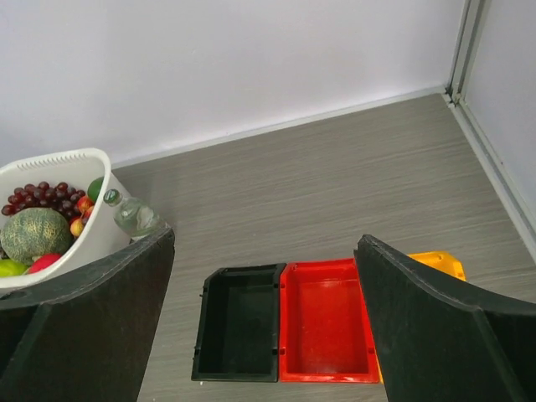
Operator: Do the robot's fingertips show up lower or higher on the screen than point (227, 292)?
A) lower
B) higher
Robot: B)
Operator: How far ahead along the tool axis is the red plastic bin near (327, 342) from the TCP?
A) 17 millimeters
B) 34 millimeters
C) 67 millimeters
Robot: C)
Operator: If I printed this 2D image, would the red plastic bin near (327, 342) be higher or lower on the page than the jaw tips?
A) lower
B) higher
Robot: A)
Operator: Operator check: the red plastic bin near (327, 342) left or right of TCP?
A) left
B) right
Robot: B)
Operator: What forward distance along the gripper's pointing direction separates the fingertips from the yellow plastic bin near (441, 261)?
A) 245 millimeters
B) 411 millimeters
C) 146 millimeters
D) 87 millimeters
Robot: C)
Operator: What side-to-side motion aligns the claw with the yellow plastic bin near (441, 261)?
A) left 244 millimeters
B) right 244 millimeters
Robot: B)
